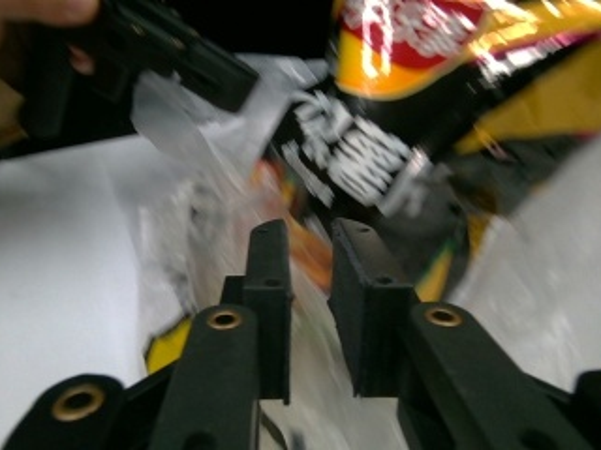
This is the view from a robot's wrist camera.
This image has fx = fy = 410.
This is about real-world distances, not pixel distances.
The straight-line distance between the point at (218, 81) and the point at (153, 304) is 5.1 inches.
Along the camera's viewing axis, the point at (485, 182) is 6.2 inches out.
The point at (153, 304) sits 9.0 inches from the camera.
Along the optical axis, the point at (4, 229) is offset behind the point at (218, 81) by 2.1 inches.
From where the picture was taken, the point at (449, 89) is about 5.5 inches away.
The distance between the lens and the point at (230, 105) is 8.6 inches.
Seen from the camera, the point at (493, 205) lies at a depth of 6.6 inches.
